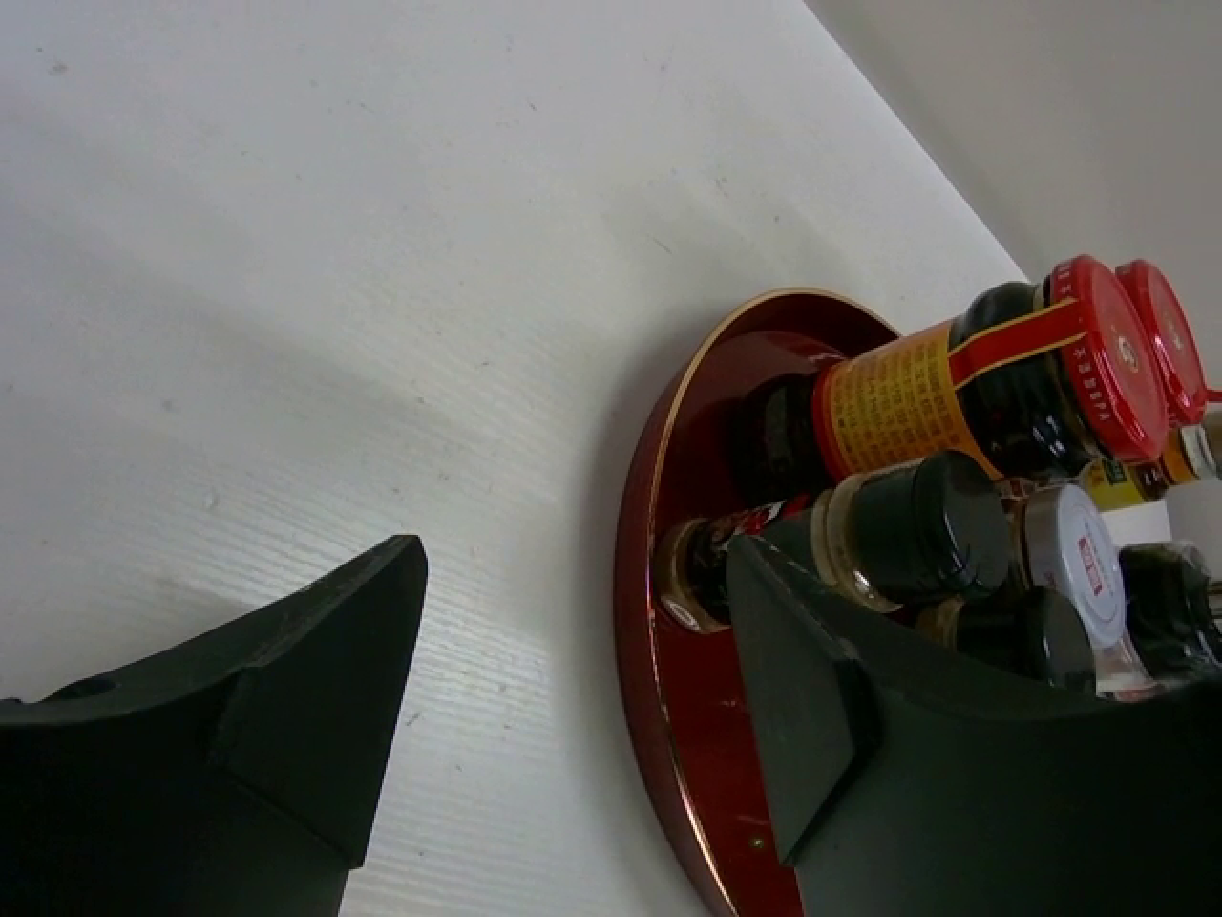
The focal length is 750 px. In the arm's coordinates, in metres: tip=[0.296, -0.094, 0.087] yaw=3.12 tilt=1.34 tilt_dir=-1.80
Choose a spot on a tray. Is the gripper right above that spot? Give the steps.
Tray: at (650, 574)
Where the gripper would land: (399, 606)
Error right in the image ≈ 0.068 m
Error up in the image ≈ 0.014 m
Image right, in the arm's axes = (cos(yaw), sin(yaw)) = (cos(3.12), sin(3.12)) = (-1.000, 0.022)
Image up, in the arm's axes = (-sin(yaw), cos(yaw)) = (-0.022, -1.000)
Move = error right × image right + error up × image up = 0.068 × (-1.000, 0.022) + 0.014 × (-0.022, -1.000) = (-0.068, -0.013) m
Goal = tip + move = (0.296, -0.094) + (-0.068, -0.013) = (0.228, -0.107) m
Distance to move = √((-0.068)² + (-0.013)²) = 0.069 m
Lined up (within 0.02 m)? 0.069 ≥ 0.02, so no
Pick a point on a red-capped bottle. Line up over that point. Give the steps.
Red-capped bottle: at (993, 373)
Where the gripper would land: (399, 606)
Error right in the image ≈ 0.127 m
Error up in the image ≈ 0.068 m
Image right, in the arm's axes = (cos(yaw), sin(yaw)) = (cos(3.12), sin(3.12)) = (-1.000, 0.022)
Image up, in the arm's axes = (-sin(yaw), cos(yaw)) = (-0.022, -1.000)
Move = error right × image right + error up × image up = 0.127 × (-1.000, 0.022) + 0.068 × (-0.022, -1.000) = (-0.128, -0.065) m
Goal = tip + move = (0.296, -0.094) + (-0.128, -0.065) = (0.168, -0.159) m
Distance to move = √((-0.128)² + (-0.065)²) = 0.144 m
Lined up before the move (within 0.02 m)? 0.144 ≥ 0.02, so no
